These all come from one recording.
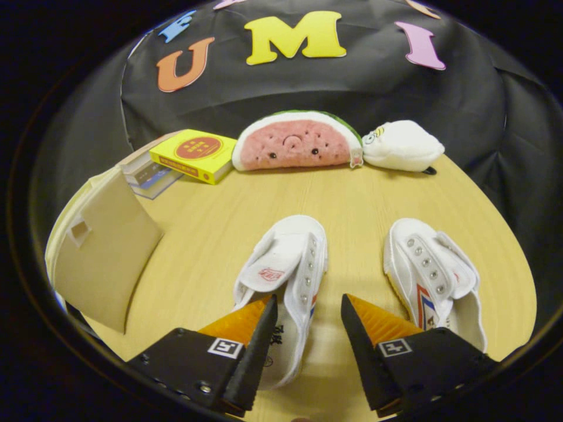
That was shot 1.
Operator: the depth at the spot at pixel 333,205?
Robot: around 31.4 centimeters
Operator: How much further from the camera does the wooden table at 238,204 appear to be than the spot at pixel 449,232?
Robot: around 14.2 centimeters
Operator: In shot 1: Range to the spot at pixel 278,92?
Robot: around 51.8 centimeters
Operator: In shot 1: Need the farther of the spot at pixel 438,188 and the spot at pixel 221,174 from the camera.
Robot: the spot at pixel 221,174
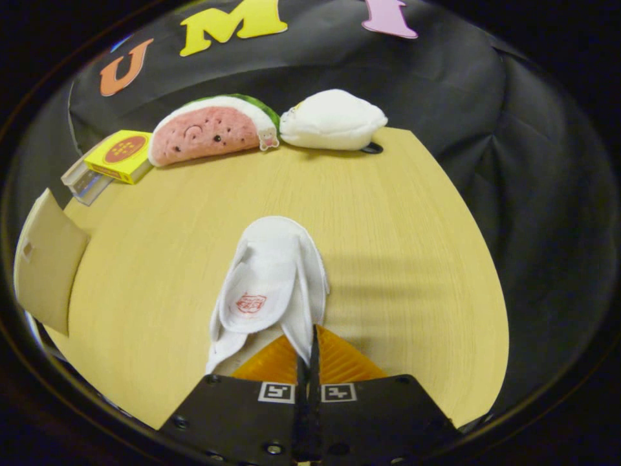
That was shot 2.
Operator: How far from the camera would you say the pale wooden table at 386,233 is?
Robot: around 24.1 centimeters
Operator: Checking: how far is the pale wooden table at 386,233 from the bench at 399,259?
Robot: around 4.2 centimeters
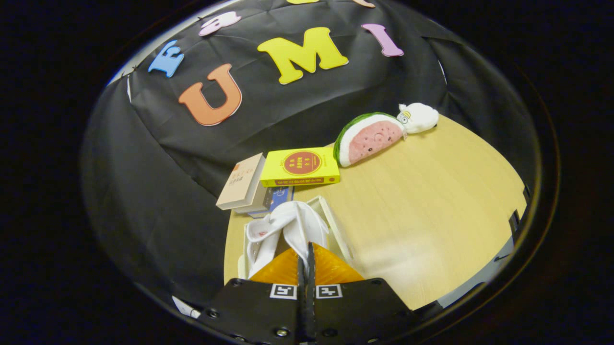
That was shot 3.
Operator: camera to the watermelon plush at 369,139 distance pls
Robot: around 47.8 centimeters
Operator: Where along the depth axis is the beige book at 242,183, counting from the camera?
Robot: around 52.0 centimeters
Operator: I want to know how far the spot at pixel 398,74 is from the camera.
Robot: around 54.0 centimeters
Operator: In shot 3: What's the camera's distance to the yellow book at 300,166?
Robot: around 52.5 centimeters
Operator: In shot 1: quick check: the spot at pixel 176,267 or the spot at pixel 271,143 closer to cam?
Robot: the spot at pixel 176,267
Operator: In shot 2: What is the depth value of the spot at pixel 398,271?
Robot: around 20.6 centimeters
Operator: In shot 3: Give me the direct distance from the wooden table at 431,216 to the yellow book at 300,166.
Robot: around 44.7 centimeters
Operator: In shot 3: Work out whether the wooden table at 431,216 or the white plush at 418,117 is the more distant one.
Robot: the white plush
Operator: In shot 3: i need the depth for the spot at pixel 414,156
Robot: around 46.0 centimeters
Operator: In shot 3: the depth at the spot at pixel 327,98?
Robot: around 62.5 centimeters
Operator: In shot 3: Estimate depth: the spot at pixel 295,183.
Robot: around 50.9 centimeters
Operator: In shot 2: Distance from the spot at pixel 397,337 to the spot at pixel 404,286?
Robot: around 6.1 centimeters
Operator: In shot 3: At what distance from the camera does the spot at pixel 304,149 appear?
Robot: around 58.8 centimeters
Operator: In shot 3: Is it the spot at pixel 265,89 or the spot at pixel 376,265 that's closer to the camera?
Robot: the spot at pixel 376,265
